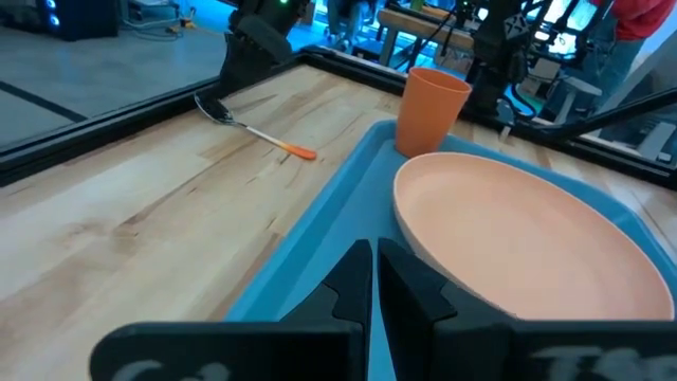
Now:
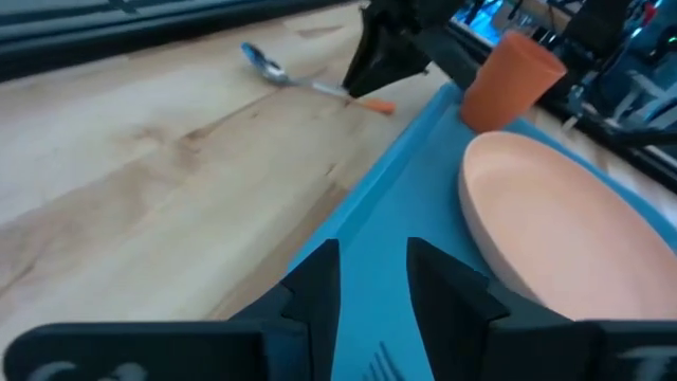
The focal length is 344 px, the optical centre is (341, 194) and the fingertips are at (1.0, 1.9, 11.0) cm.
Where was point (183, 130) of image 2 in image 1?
[122, 218]
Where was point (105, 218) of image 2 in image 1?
[40, 315]
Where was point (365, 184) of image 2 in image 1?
[302, 223]
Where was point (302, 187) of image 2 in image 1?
[244, 244]
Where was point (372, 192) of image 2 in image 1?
[308, 232]
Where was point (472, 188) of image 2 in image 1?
[402, 210]
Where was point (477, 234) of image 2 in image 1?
[418, 251]
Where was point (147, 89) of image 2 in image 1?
[84, 189]
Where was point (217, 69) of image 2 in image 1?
[155, 156]
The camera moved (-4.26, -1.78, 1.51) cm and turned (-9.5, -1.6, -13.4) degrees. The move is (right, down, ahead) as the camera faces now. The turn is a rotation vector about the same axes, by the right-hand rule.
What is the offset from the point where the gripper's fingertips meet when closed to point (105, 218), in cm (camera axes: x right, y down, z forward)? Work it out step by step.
Same point in image 1: (40, 315)
Lens distortion: small
Without the rotation = (40, 315) rotated by (9.5, 1.6, 13.4) degrees = (52, 185)
Disparity in x = 52 - 105 = -53 px
Pixels from centre = 52 - 341 = -289 px
Depth = (focal length × move right - pixels from centre × move ahead) / disparity = (344 × (-4.26) - (-289) × 1.51) / (-53) = (-1465.44 - (-436.39)) / (-53) = -1029.05 / (-53) = 19.4 cm
Right of the camera ≈ -13.5 cm
Down from the camera ≈ 1.4 cm
Offset = (right, down, depth) - fingertips = (-13.5, 1.4, 19.4) - (1.0, 1.9, 11.0) = (-14.5, -0.5, 8.4) cm
Between the fingers? no
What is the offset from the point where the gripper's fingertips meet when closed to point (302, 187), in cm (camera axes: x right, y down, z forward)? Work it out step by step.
Same point in image 1: (244, 244)
Lens distortion: small
Without the rotation = (244, 244) rotated by (9.5, 1.6, 13.4) degrees = (252, 165)
Disparity in x = 252 - 302 = -50 px
Pixels from centre = 252 - 341 = -89 px
Depth = (focal length × move right - pixels from centre × move ahead) / disparity = (344 × (-4.26) - (-89) × 1.51) / (-50) = (-1465.44 - (-134.39)) / (-50) = -1331.05 / (-50) = 26.6 cm
Right of the camera = (x - centre x) × depth / focal length = (302 - 341) × 26.6 / 344 = -3.0 cm
Down from the camera = (y - centre y) × depth / focal length = (187 - 194) × 26.6 / 344 = -0.5 cm
Offset = (right, down, depth) - fingertips = (-3.0, -0.5, 26.6) - (1.0, 1.9, 11.0) = (-4.0, -2.4, 15.6) cm
Between the fingers? no
